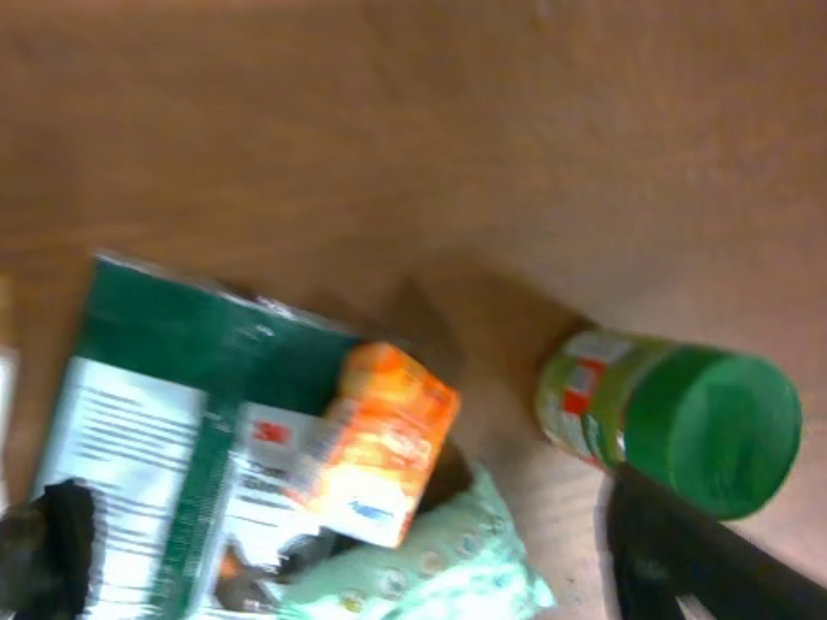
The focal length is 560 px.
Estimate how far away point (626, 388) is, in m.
0.231
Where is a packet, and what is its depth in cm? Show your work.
Location: (367, 458)
Edges: (337, 531), (410, 358)
Apparent size = √((410 - 337)² + (531 - 358)²) = 188 px
Actual size ≈ 7.7 cm
Distance = focal length · actual size / apparent size = 560 · 7.7 / 188 = 22.9 cm
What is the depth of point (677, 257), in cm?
30.3
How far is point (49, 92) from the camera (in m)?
0.218
